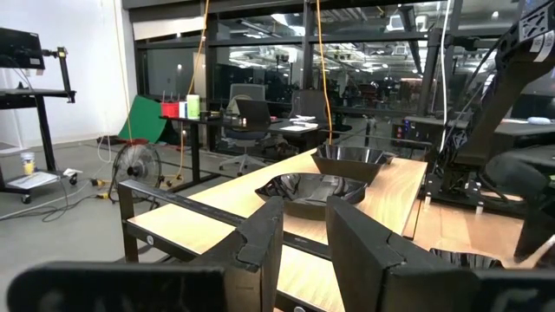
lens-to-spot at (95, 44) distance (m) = 4.0
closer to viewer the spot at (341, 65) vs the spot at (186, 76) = spot at (341, 65)
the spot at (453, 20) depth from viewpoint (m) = 2.1
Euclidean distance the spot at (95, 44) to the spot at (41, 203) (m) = 2.5
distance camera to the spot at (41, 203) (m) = 2.5
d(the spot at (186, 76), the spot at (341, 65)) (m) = 2.4
